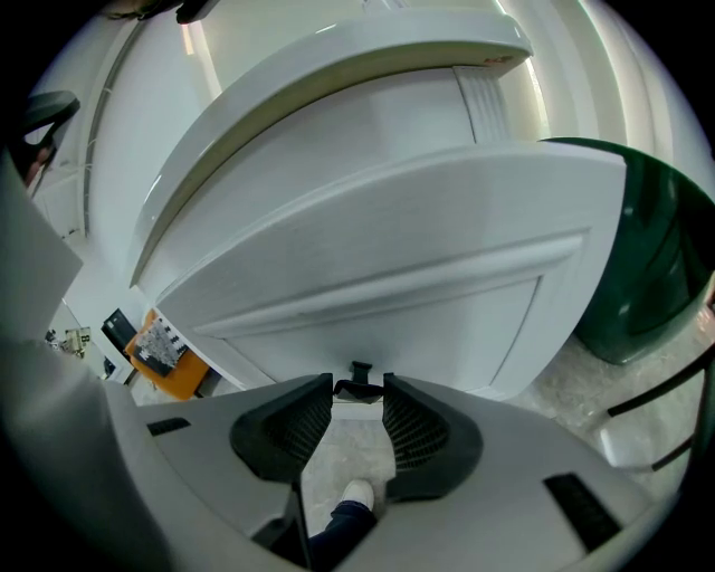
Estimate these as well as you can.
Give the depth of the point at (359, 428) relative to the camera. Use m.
0.506 m
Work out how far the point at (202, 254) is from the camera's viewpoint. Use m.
0.235 m
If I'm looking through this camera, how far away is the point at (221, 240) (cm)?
21.9 cm
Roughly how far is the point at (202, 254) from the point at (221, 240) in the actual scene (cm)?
6.6 cm
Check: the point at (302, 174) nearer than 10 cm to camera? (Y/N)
N
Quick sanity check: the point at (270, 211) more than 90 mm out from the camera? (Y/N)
Y
